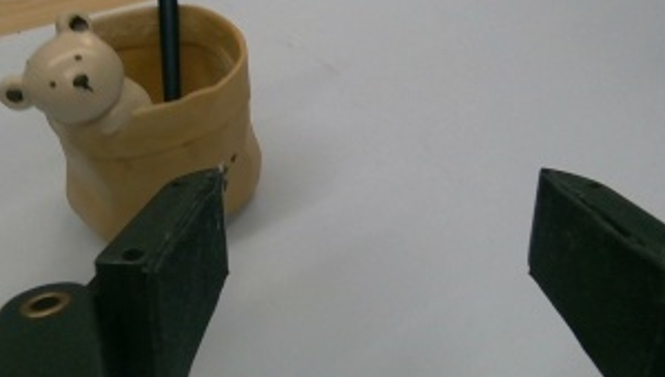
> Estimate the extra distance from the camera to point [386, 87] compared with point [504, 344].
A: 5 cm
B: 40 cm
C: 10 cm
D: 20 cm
C
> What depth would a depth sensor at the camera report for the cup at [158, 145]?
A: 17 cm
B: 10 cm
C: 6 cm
A
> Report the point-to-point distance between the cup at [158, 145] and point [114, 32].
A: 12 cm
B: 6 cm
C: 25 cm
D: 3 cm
B
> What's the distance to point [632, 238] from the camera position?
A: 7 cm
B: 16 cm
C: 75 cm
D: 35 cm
A
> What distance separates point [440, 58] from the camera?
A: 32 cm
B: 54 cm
A
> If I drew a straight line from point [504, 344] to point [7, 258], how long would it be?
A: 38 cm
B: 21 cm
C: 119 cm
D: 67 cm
B
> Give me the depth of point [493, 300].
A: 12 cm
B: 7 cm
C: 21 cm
C
